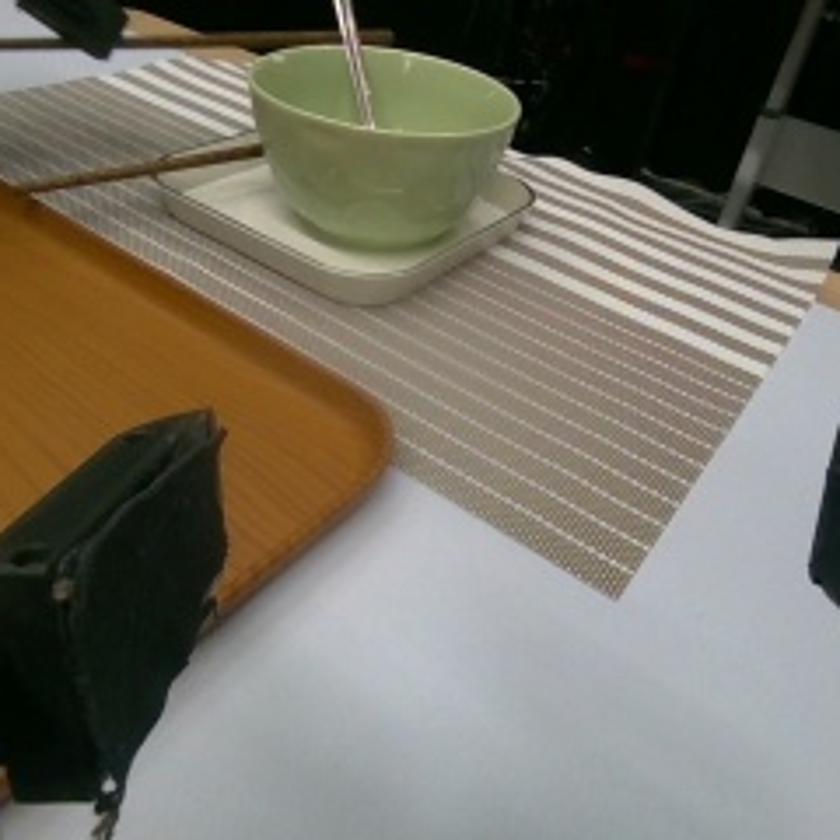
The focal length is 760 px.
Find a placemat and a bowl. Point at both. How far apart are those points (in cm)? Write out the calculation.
Placemat: at (565, 369), depth ≈ 30.6 cm
Bowl: at (379, 183), depth ≈ 31.2 cm
Offset in the image plane ≈ 10.7 cm
Depth offset = 31.2 - 30.6 = 0.6 cm
Total distance = sqrt(offset in the image plane^2 + depth offset^2) = sqrt(10.7^2 + 0.6^2) = 10.7 cm
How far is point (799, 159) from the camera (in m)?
1.504
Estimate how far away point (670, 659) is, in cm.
20.7
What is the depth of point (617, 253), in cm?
39.4
